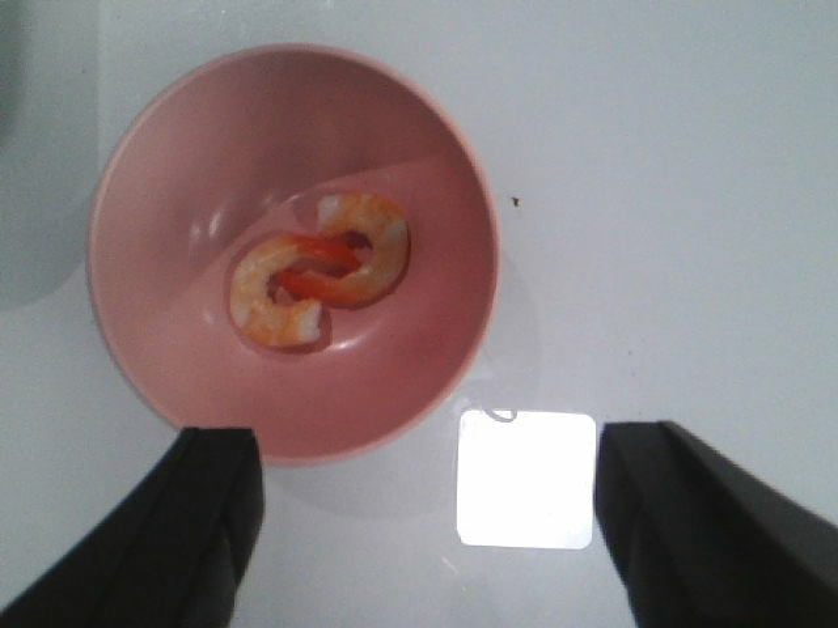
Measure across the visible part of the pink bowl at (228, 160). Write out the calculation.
Real size ≈ 13.7 cm
Edge pixels: (101, 178), (485, 324)
Apparent size = √((485 - 101)² + (324 - 178)²) = 411 px
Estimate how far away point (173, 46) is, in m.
0.28
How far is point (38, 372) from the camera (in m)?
0.28
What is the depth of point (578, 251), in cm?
27.8
